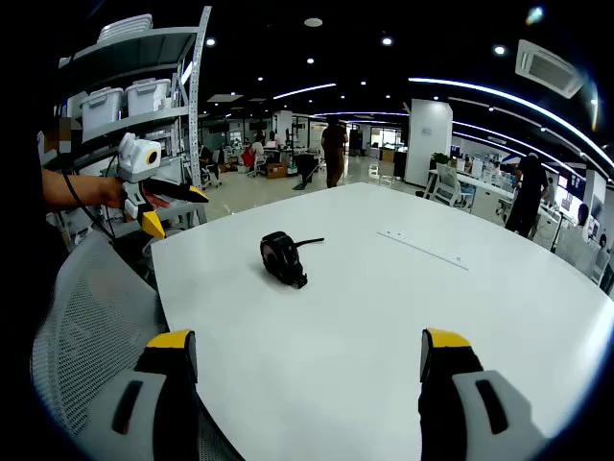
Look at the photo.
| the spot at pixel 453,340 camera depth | 7.7 cm. |
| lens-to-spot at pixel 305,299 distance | 34.3 cm. |
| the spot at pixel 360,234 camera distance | 56.9 cm. |
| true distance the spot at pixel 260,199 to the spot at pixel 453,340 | 354.5 cm. |
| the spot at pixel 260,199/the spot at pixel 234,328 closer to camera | The spot at pixel 234,328. |
